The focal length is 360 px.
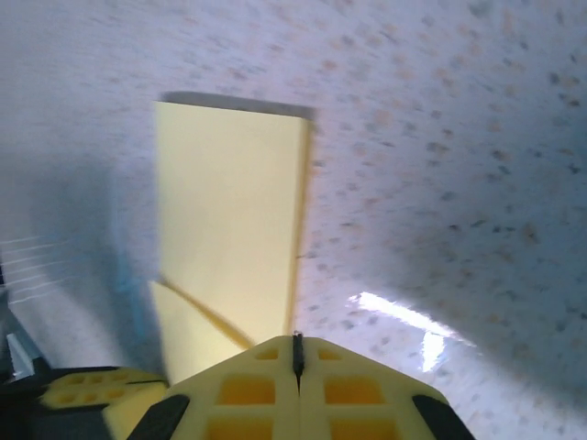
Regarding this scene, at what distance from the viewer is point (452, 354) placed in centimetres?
9.9

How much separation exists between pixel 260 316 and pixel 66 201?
0.230 metres

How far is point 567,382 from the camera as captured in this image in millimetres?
82

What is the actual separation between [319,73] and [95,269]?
0.243 metres

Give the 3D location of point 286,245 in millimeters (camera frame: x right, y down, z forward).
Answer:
(-3, 8, 134)

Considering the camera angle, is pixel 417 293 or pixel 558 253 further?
pixel 417 293

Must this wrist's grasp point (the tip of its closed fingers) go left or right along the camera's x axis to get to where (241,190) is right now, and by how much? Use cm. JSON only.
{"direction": "left", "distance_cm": 2.3}

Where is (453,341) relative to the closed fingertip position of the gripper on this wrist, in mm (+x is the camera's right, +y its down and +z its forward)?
(42, -2, 5)

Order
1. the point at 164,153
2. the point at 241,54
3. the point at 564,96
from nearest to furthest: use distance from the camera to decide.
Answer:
the point at 564,96, the point at 241,54, the point at 164,153

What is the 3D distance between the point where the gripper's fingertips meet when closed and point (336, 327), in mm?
35

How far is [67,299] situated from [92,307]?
66mm

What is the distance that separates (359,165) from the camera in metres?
0.107

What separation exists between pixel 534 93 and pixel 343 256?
0.219 ft

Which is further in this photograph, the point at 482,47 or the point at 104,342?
the point at 104,342

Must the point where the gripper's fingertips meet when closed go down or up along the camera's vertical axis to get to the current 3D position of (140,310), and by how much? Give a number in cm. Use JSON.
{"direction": "down", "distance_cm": 2.2}

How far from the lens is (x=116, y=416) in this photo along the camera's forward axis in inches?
7.33

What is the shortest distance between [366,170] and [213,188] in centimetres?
7.6

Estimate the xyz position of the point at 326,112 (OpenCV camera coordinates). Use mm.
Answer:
(10, -35, 112)

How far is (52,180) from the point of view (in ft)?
1.004

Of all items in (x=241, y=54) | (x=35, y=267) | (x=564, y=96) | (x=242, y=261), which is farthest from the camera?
(x=35, y=267)

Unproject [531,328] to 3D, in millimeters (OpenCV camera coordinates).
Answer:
(56, 25, 85)

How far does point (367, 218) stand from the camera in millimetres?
109

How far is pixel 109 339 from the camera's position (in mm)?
282

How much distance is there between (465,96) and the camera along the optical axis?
85mm

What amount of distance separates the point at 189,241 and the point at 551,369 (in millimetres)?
149

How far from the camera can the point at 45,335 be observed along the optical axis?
1.434ft

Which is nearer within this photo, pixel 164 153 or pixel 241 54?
pixel 241 54
